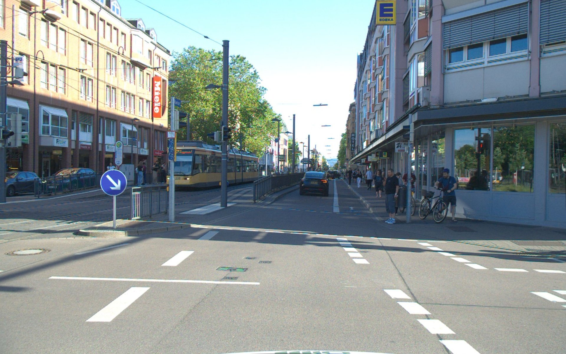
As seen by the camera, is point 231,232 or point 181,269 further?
point 231,232

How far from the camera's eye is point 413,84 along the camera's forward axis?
2239cm

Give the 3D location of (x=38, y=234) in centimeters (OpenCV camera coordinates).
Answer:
(-588, 135, 1124)

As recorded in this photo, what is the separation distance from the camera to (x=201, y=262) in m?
8.10

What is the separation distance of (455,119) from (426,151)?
807 centimetres

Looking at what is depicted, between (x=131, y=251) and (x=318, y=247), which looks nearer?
(x=131, y=251)

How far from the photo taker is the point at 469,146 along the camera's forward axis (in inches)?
1043

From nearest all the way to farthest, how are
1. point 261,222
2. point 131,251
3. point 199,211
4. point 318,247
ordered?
point 131,251, point 318,247, point 261,222, point 199,211

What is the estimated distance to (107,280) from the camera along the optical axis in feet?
21.8

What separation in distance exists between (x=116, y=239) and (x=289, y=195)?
18178 millimetres

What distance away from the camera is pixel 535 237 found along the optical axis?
40.4 feet

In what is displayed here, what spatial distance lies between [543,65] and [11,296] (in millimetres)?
14761

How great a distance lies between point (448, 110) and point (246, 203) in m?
9.52

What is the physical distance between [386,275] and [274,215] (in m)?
9.17

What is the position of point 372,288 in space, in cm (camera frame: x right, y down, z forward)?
(117, 150, 657)

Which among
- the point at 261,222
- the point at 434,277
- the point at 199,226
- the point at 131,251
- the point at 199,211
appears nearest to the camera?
the point at 434,277

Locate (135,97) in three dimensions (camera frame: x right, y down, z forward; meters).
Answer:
(-18.05, -8.61, 56.41)

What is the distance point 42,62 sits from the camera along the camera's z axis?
38753 millimetres

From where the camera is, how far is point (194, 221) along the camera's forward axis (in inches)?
547

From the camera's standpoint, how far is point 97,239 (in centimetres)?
1053

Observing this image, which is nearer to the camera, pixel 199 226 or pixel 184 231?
pixel 184 231

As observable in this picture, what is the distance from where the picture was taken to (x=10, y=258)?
26.5ft

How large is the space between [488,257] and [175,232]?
7.09 meters
